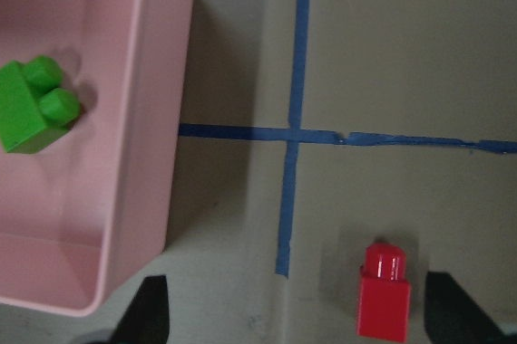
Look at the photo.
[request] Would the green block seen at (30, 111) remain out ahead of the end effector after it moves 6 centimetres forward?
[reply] yes
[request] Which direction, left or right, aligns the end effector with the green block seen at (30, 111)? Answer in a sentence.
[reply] Horizontally, the green block seen at (30, 111) is offset from the gripper to the left.
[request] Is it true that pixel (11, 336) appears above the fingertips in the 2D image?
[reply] No.
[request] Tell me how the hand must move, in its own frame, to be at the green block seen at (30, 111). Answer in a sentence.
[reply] It's 16.4 centimetres to the left, 5.7 centimetres up and 12.1 centimetres forward in the gripper's frame.
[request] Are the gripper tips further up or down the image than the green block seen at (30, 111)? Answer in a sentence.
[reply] In the image, the gripper tips appear further down.
